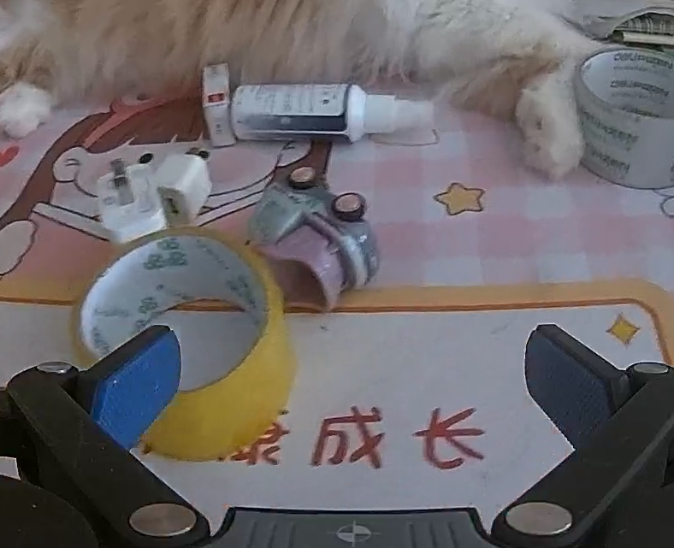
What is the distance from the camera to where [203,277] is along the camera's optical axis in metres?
0.28

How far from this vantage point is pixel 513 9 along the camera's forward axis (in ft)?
1.15

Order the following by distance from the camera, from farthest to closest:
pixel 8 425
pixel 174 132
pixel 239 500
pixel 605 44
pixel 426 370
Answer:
pixel 174 132 → pixel 605 44 → pixel 426 370 → pixel 239 500 → pixel 8 425

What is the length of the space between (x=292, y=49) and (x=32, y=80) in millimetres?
202

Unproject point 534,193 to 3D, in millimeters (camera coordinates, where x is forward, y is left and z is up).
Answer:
(318, -102, 40)

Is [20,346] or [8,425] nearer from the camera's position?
[8,425]

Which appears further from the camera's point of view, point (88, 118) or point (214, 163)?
point (88, 118)

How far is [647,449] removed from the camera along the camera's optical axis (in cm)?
6.9

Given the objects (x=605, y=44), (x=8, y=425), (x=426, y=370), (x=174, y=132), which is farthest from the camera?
(x=174, y=132)

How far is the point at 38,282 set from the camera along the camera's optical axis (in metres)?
0.31

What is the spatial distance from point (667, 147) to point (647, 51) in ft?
0.25

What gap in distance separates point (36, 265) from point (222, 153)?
0.13m

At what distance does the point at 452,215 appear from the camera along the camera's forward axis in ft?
1.03

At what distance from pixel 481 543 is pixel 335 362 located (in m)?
0.20

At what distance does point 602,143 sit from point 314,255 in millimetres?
167

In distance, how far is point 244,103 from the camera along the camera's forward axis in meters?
0.35

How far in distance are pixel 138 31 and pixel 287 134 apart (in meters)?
0.13

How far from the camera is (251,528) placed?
59 mm

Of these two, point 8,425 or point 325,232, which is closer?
point 8,425

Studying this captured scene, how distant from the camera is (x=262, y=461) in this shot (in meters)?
0.23

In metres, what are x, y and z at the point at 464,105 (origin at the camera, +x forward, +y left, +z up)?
(0.374, -0.077, 0.101)

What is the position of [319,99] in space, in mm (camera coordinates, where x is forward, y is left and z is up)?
(346, 10, 96)

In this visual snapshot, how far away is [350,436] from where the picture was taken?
237mm
